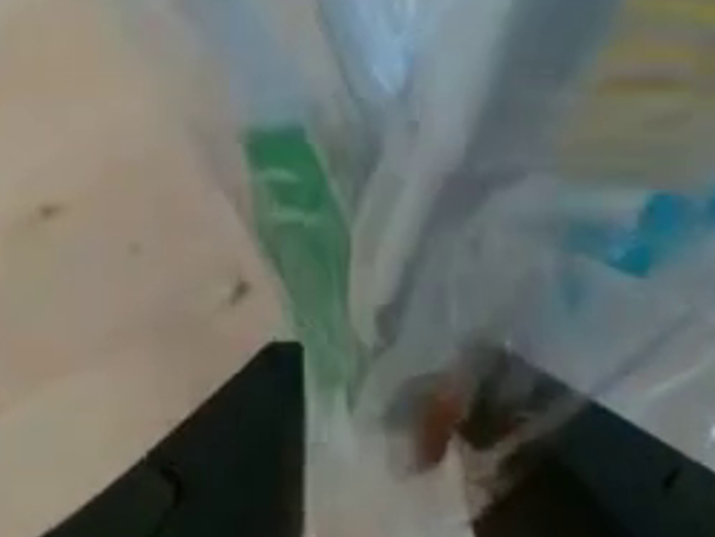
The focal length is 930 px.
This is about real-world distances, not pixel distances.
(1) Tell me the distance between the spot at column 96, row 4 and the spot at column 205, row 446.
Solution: Roughly 18.9 cm in a straight line.
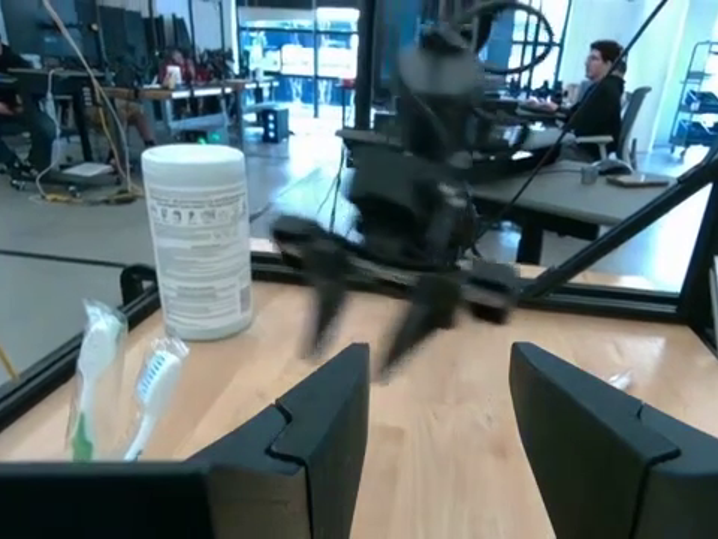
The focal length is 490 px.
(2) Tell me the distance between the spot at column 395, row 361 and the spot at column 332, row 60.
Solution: Roughly 497.4 cm in a straight line.
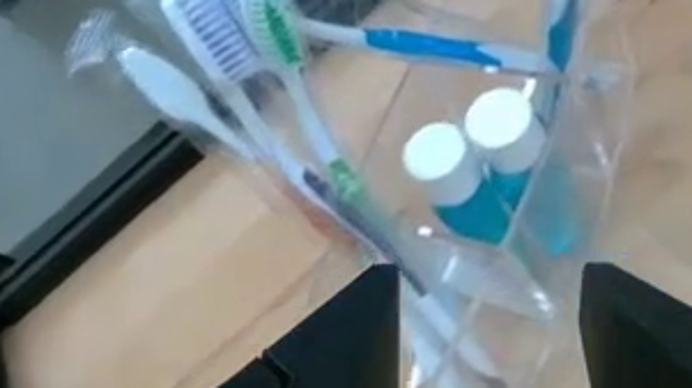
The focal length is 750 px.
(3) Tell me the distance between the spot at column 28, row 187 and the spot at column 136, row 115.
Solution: Roughly 36.9 cm in a straight line.
